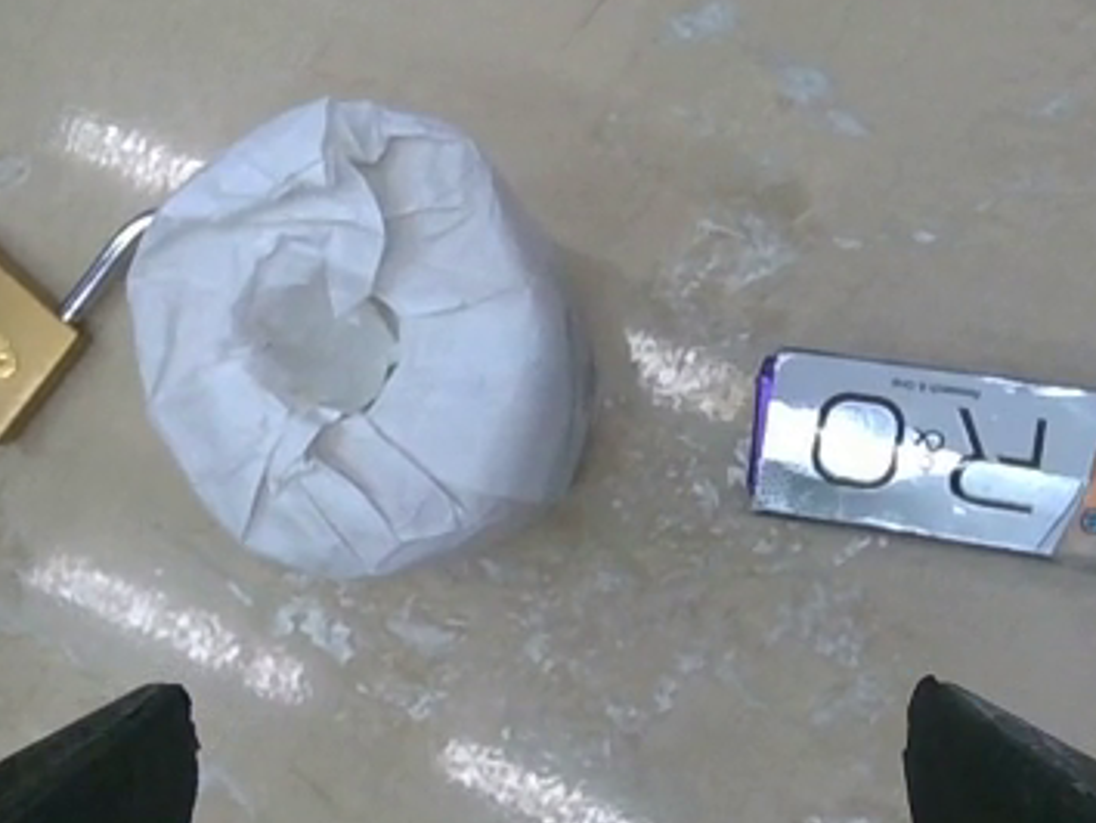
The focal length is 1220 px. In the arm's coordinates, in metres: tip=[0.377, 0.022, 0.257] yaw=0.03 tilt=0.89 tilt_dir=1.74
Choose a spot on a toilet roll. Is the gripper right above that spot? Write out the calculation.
Toilet roll: pixel (360, 341)
Where the gripper would land: (677, 620)
Offset right in the image ≈ -0.068 m
Offset up in the image ≈ 0.070 m
Image right, in the arm's axes = (cos(yaw), sin(yaw)) = (cos(0.03), sin(0.03)) = (1.000, 0.030)
Image up, in the arm's axes = (-sin(yaw), cos(yaw)) = (-0.030, 1.000)
Move = offset right × image right + offset up × image up = -0.068 × (1.000, 0.030) + 0.070 × (-0.030, 1.000) = (-0.070, 0.068) m
New position = tip + move = (0.377, 0.022) + (-0.070, 0.068) = (0.307, 0.090) m
Distance to move = √((-0.070)² + 0.068²) = 0.098 m
Lined up (within 0.02 m)? 0.098 ≥ 0.02, so no
